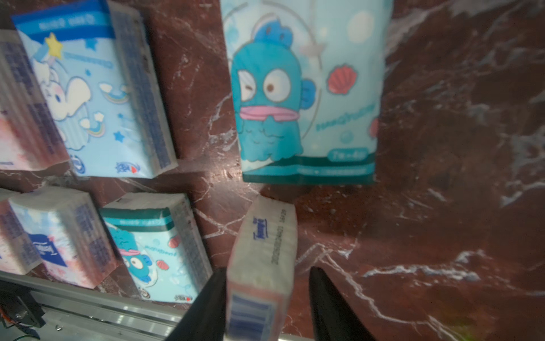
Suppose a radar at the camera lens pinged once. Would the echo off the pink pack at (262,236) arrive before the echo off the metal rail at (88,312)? Yes
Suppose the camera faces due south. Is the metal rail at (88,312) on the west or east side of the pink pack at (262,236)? East
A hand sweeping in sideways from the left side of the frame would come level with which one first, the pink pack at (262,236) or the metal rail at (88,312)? The metal rail
